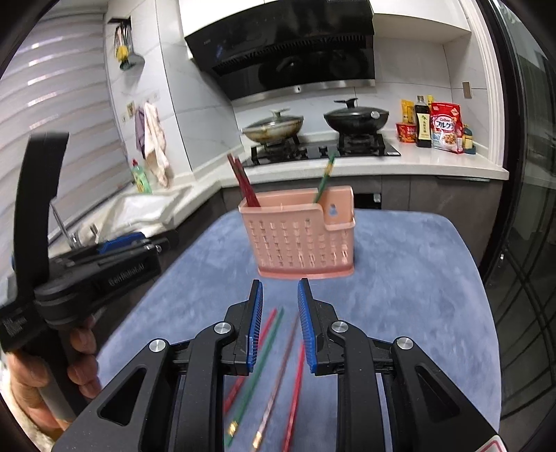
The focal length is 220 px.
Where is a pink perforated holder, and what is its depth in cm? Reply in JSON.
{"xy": [298, 237], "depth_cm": 35.2}
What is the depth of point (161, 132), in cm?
84.9
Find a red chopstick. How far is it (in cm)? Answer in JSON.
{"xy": [240, 380], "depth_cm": 24.5}
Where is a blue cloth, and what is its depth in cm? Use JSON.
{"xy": [416, 284], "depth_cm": 31.9}
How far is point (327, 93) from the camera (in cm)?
107.0
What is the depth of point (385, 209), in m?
0.801
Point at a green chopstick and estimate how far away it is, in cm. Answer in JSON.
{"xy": [271, 335], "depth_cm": 30.5}
